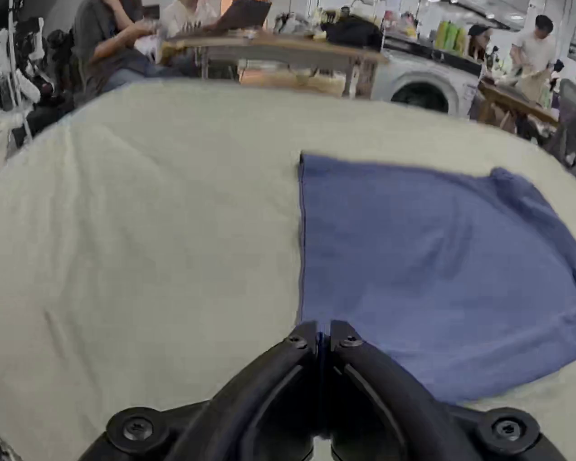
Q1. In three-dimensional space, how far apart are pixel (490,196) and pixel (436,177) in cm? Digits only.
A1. 12.0

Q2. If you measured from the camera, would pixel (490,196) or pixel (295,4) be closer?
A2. pixel (490,196)

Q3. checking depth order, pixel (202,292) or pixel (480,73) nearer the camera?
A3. pixel (202,292)

